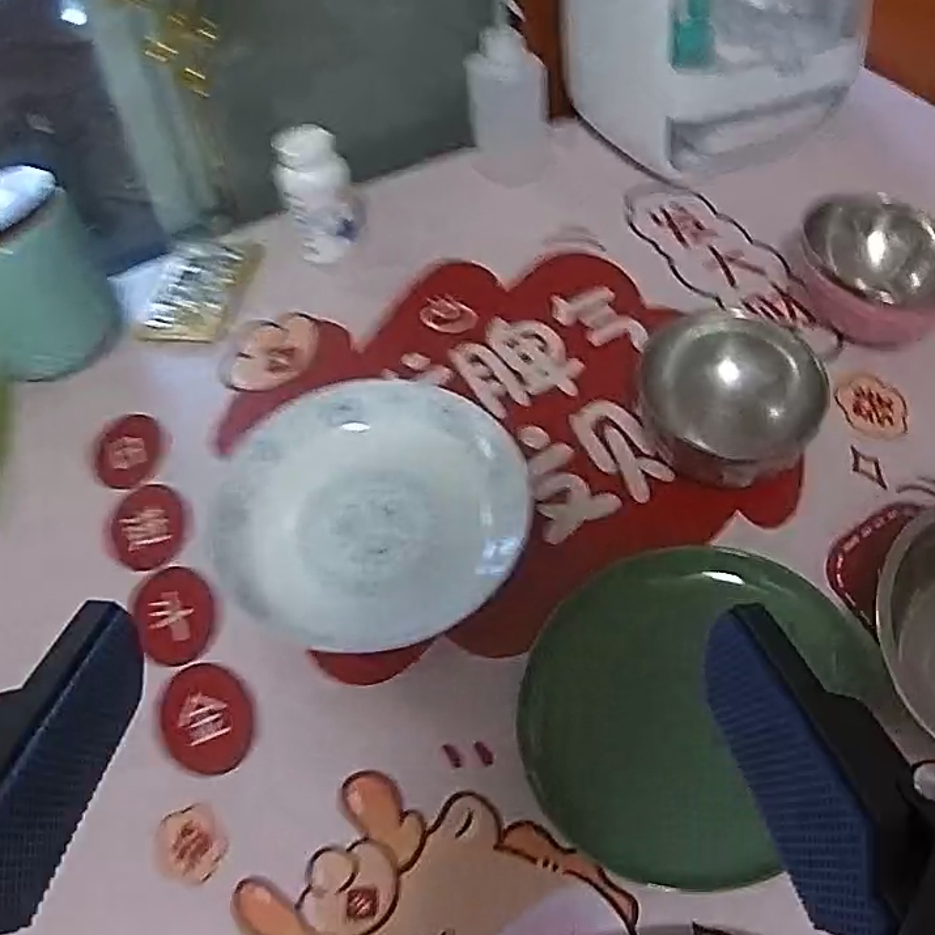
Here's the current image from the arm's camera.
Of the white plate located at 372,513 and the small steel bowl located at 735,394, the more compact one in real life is the small steel bowl.
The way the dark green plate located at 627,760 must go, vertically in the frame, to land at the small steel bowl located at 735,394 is up.
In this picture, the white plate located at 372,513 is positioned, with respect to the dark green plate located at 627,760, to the left.
